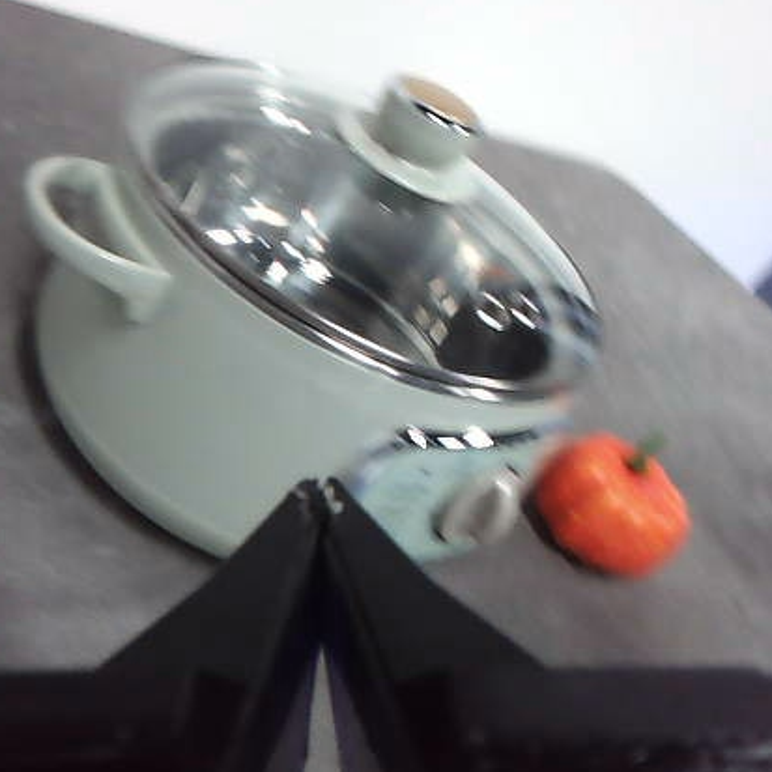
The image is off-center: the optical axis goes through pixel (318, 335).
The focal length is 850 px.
[request] the fingertips are the origin. camera axes are x right, y down, z forward. where is the knob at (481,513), in millimetres?
[reply] (65, 44, 204)
[request] Please state where the orange pumpkin is relative to the camera as three numbers (x, y, z) in millimetres, using axes x right, y down, z forward.
[reply] (159, 92, 463)
